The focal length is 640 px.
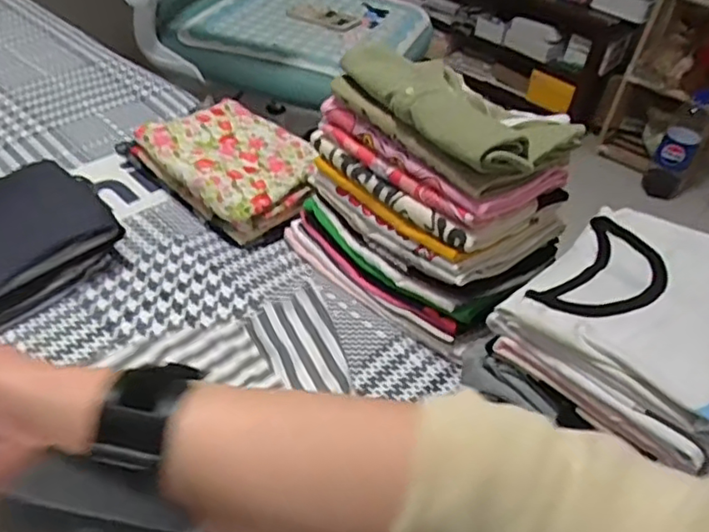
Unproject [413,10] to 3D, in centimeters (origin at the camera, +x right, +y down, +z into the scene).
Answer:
(12.8, -55.4, 138.6)

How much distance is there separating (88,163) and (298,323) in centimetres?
44.2

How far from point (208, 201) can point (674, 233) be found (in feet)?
1.816

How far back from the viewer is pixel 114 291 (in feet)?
2.462

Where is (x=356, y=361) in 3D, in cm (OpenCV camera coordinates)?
(0.2, 10.6, 70.8)

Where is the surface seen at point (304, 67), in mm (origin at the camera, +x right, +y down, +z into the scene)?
(-91, -358, 1154)

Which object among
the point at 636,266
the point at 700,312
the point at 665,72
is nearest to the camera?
the point at 700,312

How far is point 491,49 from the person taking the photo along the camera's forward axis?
1.893m

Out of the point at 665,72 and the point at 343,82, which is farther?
the point at 665,72

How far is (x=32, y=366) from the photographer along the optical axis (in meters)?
0.297

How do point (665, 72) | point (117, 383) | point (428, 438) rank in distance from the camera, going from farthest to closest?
point (665, 72) → point (117, 383) → point (428, 438)

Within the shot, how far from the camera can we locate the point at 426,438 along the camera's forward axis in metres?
0.263

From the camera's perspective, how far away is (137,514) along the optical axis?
246mm

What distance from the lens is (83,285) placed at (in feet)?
2.488

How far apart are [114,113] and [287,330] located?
1.813 feet

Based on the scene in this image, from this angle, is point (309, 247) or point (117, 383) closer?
point (117, 383)

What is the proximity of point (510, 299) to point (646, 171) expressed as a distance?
133.4 centimetres

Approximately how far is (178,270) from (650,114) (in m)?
1.424

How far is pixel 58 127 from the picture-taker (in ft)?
3.249

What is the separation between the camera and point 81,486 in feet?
0.812

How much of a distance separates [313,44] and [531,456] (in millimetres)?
1098

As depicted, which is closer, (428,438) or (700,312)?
(428,438)

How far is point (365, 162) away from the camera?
0.727 m
